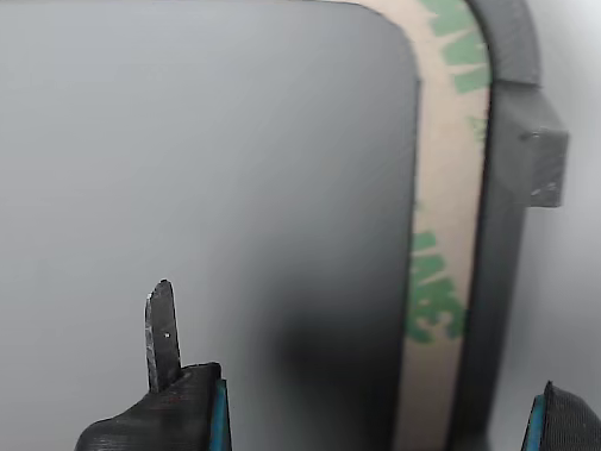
Assess if the surface at (567, 330) is at a larger distance from the camera than the surface at (539, 186). Yes or no?
yes

Estimate the camera's range to the surface at (556, 359).
From the viewpoint of this photo, the surface at (556, 359) is 216 mm away.

The surface at (523, 351): more than 500 mm from the lens or not? Yes or no?
no

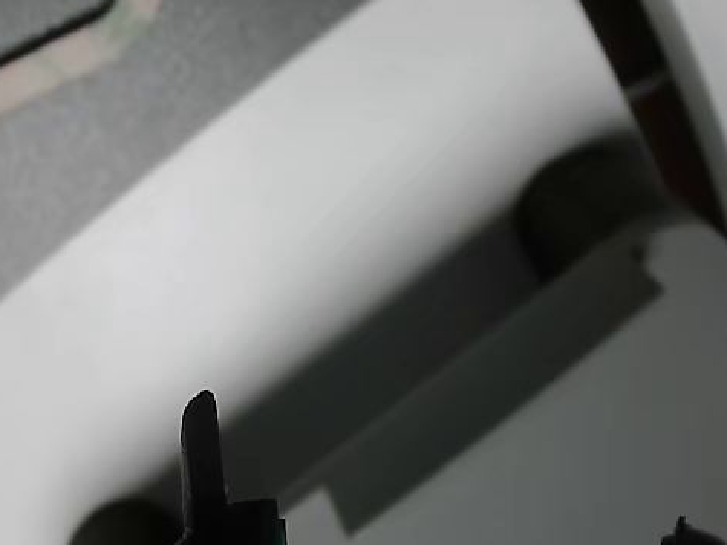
Estimate the camera's range to the surface at (39, 106).
From the viewpoint of this photo, the surface at (39, 106) is 262 mm away.

The surface at (519, 158): more than 200 mm from the lens or not? Yes or no?
yes

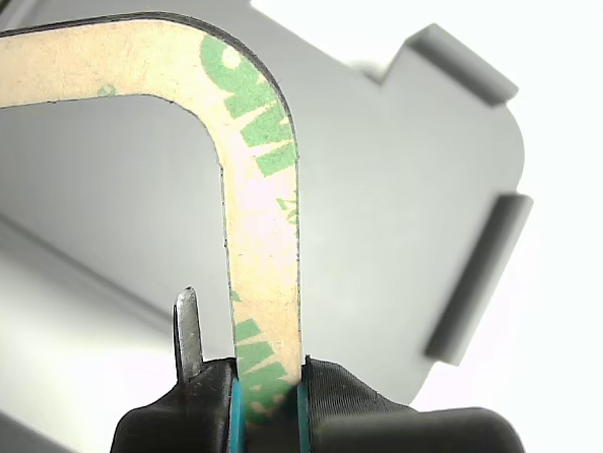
Estimate the camera's range to the surface at (334, 240).
From the viewpoint of this photo, the surface at (334, 240) is 307 mm away.

The surface at (159, 375): more than 500 mm from the lens or not? Yes or no?
no

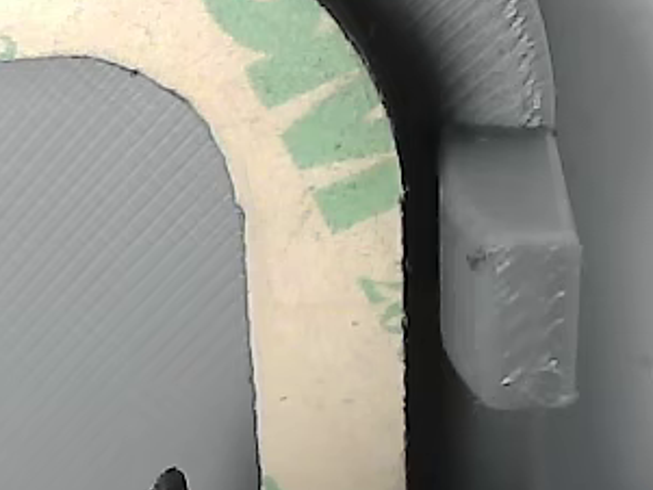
Estimate the camera's range to the surface at (651, 118).
From the viewpoint of this photo, the surface at (651, 118) is 164 mm away.

The surface at (610, 460): more than 230 mm from the lens or not? Yes or no?
no

